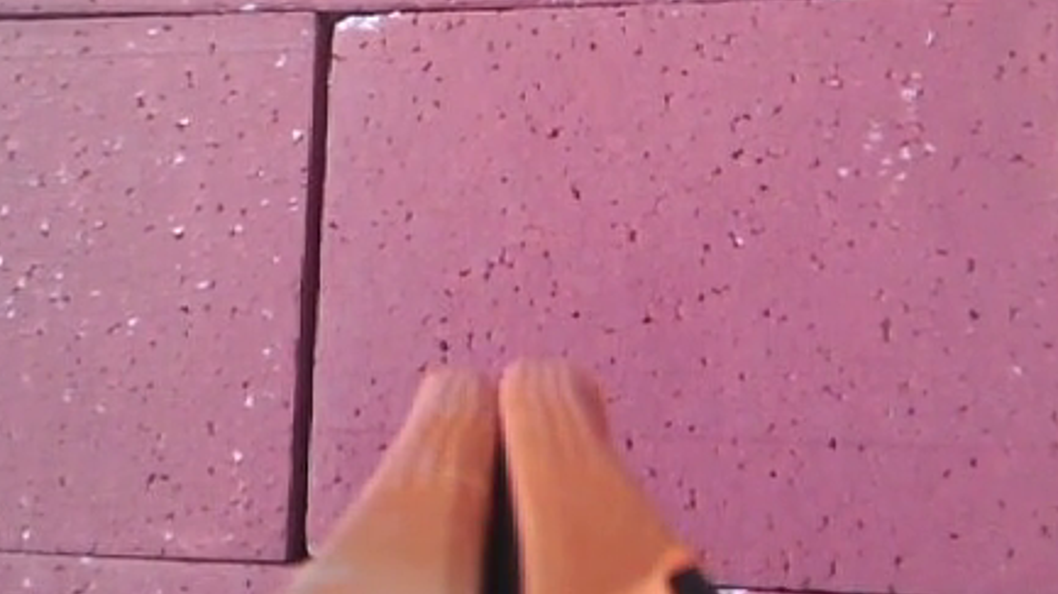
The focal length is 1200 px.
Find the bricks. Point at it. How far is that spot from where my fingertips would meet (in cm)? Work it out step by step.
Where the fingertips would meet: at (503, 456), depth ≈ 12.0 cm
Bricks: at (807, 260), depth ≈ 24.3 cm
Forward = object depth - fingertip depth = 24.3 - 12.0 = 12.3 cm
Right of the fingertips ≈ 6.1 cm
Down from the fingertips ≈ -0.7 cm
Distance = √(forward² + right² + down²) = √(12.3² + 6.1² + (-0.7)²) = 13.7 cm
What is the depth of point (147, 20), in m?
0.282
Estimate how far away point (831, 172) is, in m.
0.246
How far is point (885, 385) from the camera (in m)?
0.236
